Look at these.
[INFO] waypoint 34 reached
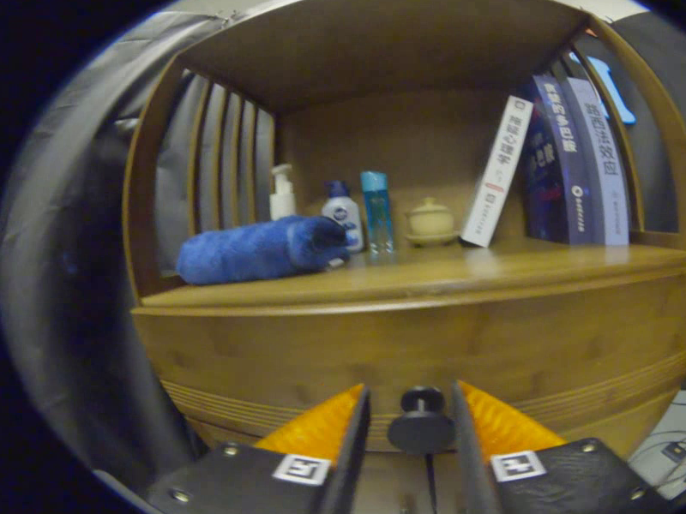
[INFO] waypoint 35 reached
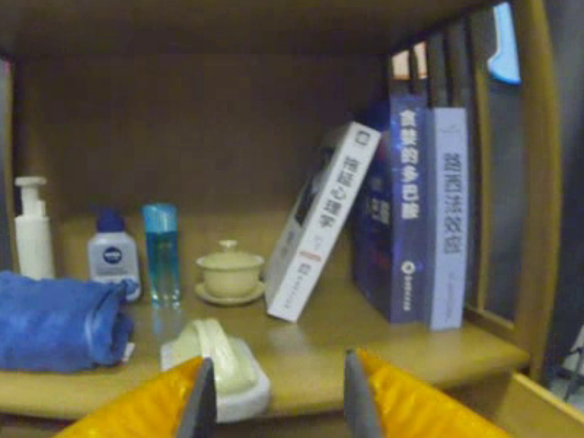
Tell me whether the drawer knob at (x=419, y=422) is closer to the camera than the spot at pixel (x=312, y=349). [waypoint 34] Yep
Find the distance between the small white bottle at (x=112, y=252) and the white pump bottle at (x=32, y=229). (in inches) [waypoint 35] 4.1
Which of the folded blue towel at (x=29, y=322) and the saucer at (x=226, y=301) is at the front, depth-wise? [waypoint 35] folded blue towel
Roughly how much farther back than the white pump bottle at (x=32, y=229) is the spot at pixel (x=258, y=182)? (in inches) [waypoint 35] 5.5
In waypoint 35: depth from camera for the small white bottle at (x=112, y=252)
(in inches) 21.6
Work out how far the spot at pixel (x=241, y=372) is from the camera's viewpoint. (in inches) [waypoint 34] 7.1
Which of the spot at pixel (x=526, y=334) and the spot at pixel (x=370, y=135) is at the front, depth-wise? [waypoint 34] spot at pixel (x=526, y=334)
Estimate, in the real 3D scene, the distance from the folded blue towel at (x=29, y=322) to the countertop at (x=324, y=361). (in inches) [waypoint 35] 10.0
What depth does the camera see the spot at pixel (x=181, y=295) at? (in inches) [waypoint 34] 9.7
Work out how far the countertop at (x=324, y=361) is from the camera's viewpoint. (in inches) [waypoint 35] 15.9
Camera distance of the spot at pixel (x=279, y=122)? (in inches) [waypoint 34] 21.6
